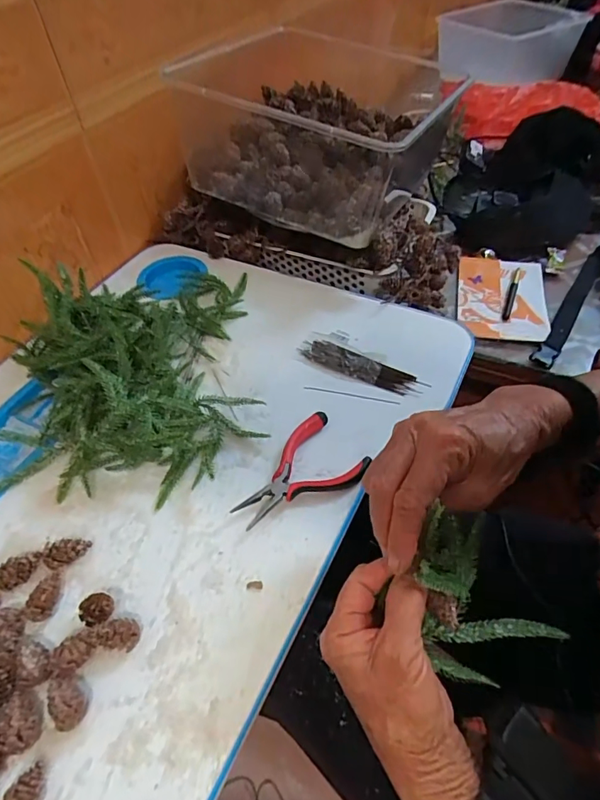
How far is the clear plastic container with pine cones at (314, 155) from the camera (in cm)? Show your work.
Edges: (163, 73), (438, 155)
Real size across the view ~ 37.6 cm
Size in pixels = sqrt((438 - 163)**2 + (155 - 73)**2) = 287 px
Focal length ~ 480 px
Distance = focal length * real size / size in pixels = 480 * 37.6 / 287 = 62.9 cm
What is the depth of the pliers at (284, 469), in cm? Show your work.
Edges: (326, 415), (231, 512)
Real size across the view ~ 12.4 cm
Size in pixels = sqrt((326 - 231)**2 + (512 - 415)**2) = 136 px
Distance = focal length * real size / size in pixels = 480 * 12.4 / 136 = 43.8 cm
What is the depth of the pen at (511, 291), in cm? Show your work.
Edges: (519, 267), (503, 321)
Real size across the view ~ 8.7 cm
Size in pixels = sqrt((519 - 503)**2 + (321 - 267)**2) = 56 px
Distance = focal length * real size / size in pixels = 480 * 8.7 / 56 = 74.6 cm
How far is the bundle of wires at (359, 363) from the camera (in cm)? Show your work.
Edges: (304, 344), (413, 388)
Real size across the view ~ 12.9 cm
Size in pixels = sqrt((413 - 304)**2 + (388 - 344)**2) = 118 px
Distance = focal length * real size / size in pixels = 480 * 12.9 / 118 = 52.5 cm
